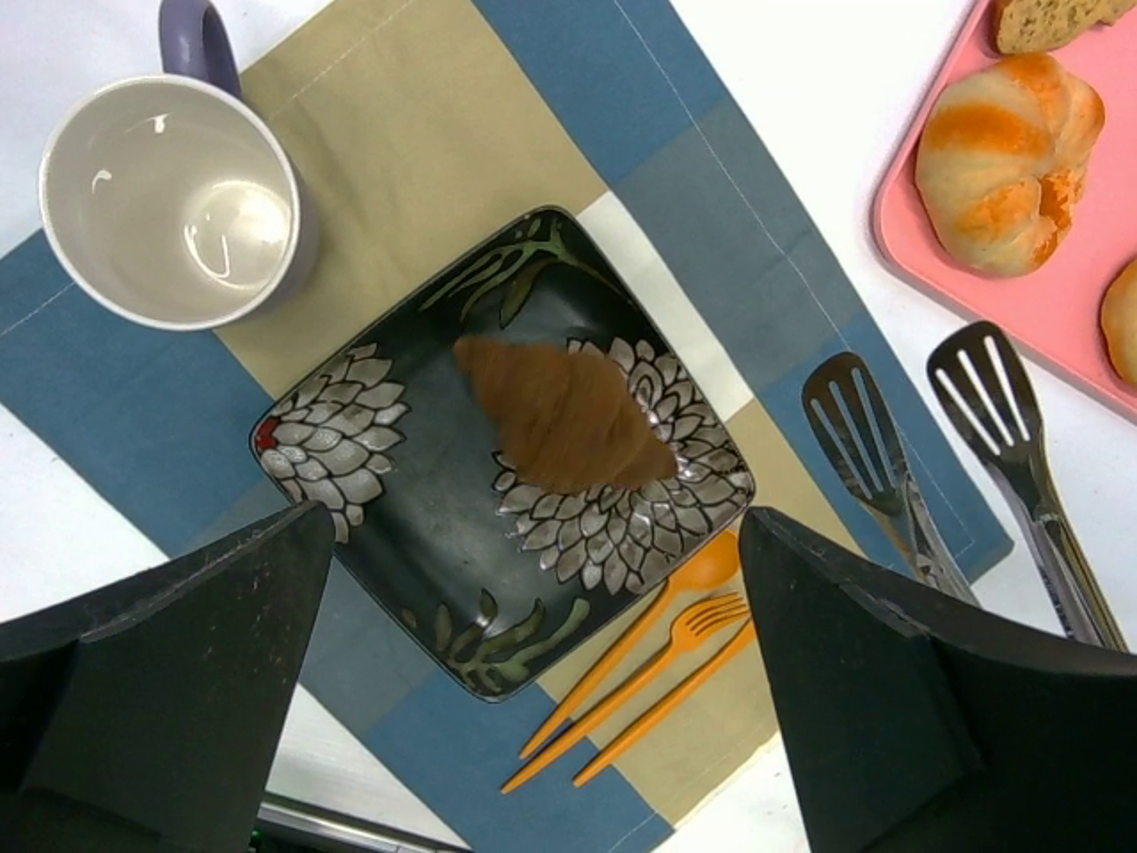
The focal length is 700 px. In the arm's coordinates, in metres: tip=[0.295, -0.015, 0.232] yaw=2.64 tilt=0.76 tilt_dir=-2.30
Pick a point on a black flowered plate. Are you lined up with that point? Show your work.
Black flowered plate: at (500, 573)
Spot straight below the gripper: (464, 412)
Error right in the picture ≈ 0.018 m
Error up in the picture ≈ -0.086 m
Picture right, in the arm's axes = (cos(yaw), sin(yaw)) = (cos(2.64), sin(2.64)) = (-0.877, 0.481)
Picture up, in the arm's axes = (-sin(yaw), cos(yaw)) = (-0.481, -0.877)
Move = error right × picture right + error up × picture up = 0.018 × (-0.877, 0.481) + (-0.086) × (-0.481, -0.877) = (0.026, 0.084) m
Goal = tip + move = (0.295, -0.015) + (0.026, 0.084) = (0.321, 0.069) m
Distance to move = √(0.026² + 0.084²) = 0.088 m
Lined up (within 0.02 m)? 0.088 ≥ 0.02, so no
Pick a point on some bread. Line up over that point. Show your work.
Bread: at (1008, 137)
Spot straight below the gripper: (464, 412)
Error right in the picture ≈ 0.256 m
Error up in the picture ≈ 0.134 m
Picture right, in the arm's axes = (cos(yaw), sin(yaw)) = (cos(2.64), sin(2.64)) = (-0.877, 0.481)
Picture up, in the arm's axes = (-sin(yaw), cos(yaw)) = (-0.481, -0.877)
Move = error right × picture right + error up × picture up = 0.256 × (-0.877, 0.481) + 0.134 × (-0.481, -0.877) = (-0.289, 0.006) m
Goal = tip + move = (0.295, -0.015) + (-0.289, 0.006) = (0.006, -0.009) m
Distance to move = √((-0.289)² + 0.006²) = 0.289 m
Lined up before moving (within 0.02 m)? 0.289 ≥ 0.02, so no
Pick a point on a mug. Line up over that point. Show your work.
Mug: at (174, 205)
Spot straight below the gripper: (464, 412)
Error right in the picture ≈ -0.124 m
Error up in the picture ≈ 0.094 m
Picture right, in the arm's axes = (cos(yaw), sin(yaw)) = (cos(2.64), sin(2.64)) = (-0.877, 0.481)
Picture up, in the arm's axes = (-sin(yaw), cos(yaw)) = (-0.481, -0.877)
Move = error right × picture right + error up × picture up = -0.124 × (-0.877, 0.481) + 0.094 × (-0.481, -0.877) = (0.064, -0.142) m
Goal = tip + move = (0.295, -0.015) + (0.064, -0.142) = (0.359, -0.157) m
Distance to move = √(0.064² + (-0.142)²) = 0.156 m
Lined up before moving (within 0.02 m)? 0.156 ≥ 0.02, so no
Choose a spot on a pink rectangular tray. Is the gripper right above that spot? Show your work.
Pink rectangular tray: at (1049, 306)
Spot straight below the gripper: (464, 412)
Error right in the picture ≈ 0.342 m
Error up in the picture ≈ 0.058 m
Picture right, in the arm's axes = (cos(yaw), sin(yaw)) = (cos(2.64), sin(2.64)) = (-0.877, 0.481)
Picture up, in the arm's axes = (-sin(yaw), cos(yaw)) = (-0.481, -0.877)
Move = error right × picture right + error up × picture up = 0.342 × (-0.877, 0.481) + 0.058 × (-0.481, -0.877) = (-0.328, 0.114) m
Goal = tip + move = (0.295, -0.015) + (-0.328, 0.114) = (-0.033, 0.099) m
Distance to move = √((-0.328)² + 0.114²) = 0.347 m
Lined up (within 0.02 m)? 0.347 ≥ 0.02, so no
